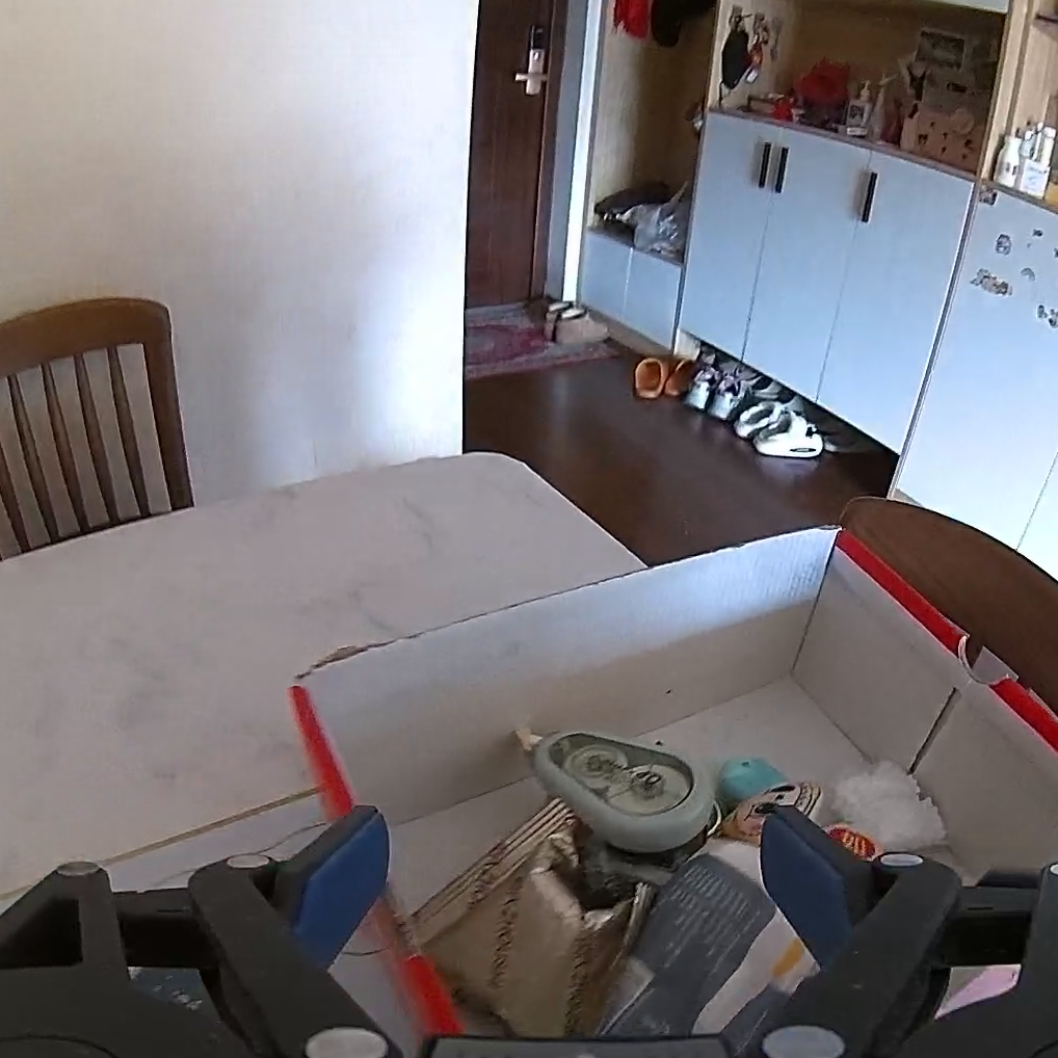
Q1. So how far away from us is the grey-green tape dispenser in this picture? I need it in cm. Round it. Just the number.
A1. 32

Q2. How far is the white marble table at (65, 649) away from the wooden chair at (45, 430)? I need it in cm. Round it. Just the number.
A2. 76

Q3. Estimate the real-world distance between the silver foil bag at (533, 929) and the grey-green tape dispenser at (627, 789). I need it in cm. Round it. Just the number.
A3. 7

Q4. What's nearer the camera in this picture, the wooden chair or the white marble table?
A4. white marble table

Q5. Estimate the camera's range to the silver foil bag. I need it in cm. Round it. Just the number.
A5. 28

